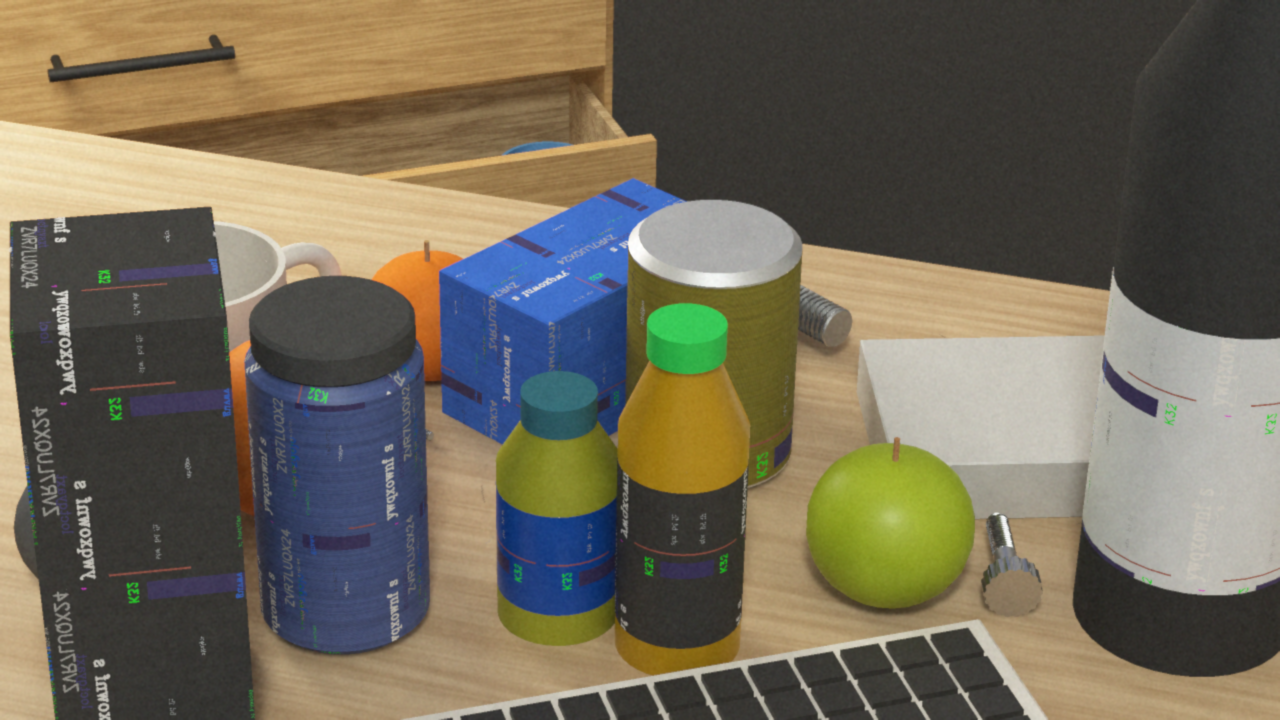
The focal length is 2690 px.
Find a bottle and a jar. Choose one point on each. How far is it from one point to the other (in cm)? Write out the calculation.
Bottle: pixel (557, 515), depth: about 104.3 cm
Jar: pixel (338, 463), depth: about 101.5 cm
Offset across the image: about 8.4 cm
Depth offset = 104.3 - 101.5 = 2.8 cm
Total distance = sqrt(offset across the image^2 + depth offset^2) = sqrt(8.4^2 + 2.8^2) = 8.9 cm
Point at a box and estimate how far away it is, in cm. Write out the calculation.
Location: (132, 464)
Edge pixels: (26, 478), (236, 462)
Apparent size = sqrt((236 - 26)^2 + (478 - 462)^2) = 211 px
Real size: about 7.2 cm
Distance from the camera = focal length * real size / apparent size = 2690 * 7.2 / 211 = 91.8 cm
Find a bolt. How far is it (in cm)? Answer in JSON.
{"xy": [1008, 573], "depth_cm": 108.7}
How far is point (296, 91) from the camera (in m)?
2.22
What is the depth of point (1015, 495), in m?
1.15
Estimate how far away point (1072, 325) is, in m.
1.30
